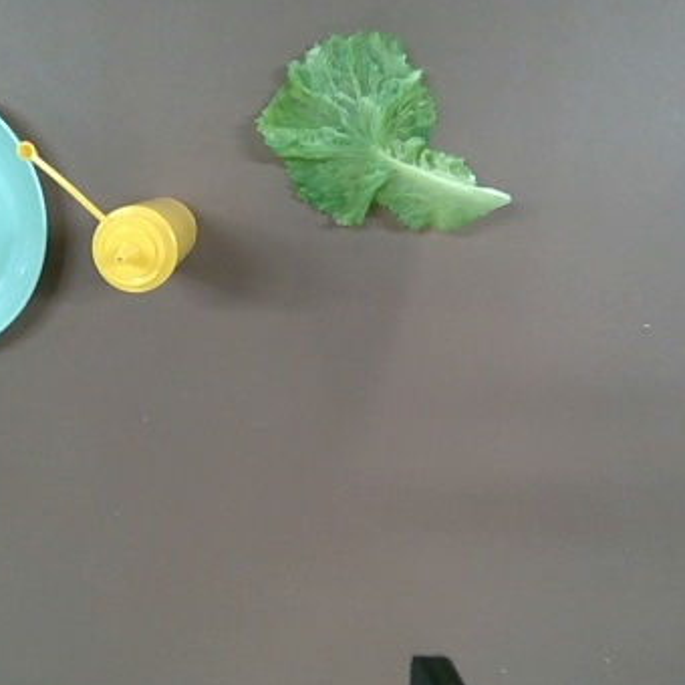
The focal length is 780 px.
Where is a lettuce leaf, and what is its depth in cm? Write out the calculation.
Location: (349, 119)
Edges: (305, 55), (426, 227)
Size in the image = sqrt((426 - 305)^2 + (227 - 55)^2) = 210 px
True size ≈ 14.2 cm
Depth = focal length * true size / size in the image = 780 * 14.2 / 210 = 52.7 cm
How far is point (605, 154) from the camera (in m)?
0.540
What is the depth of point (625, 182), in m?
0.544
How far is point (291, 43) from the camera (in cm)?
53.0
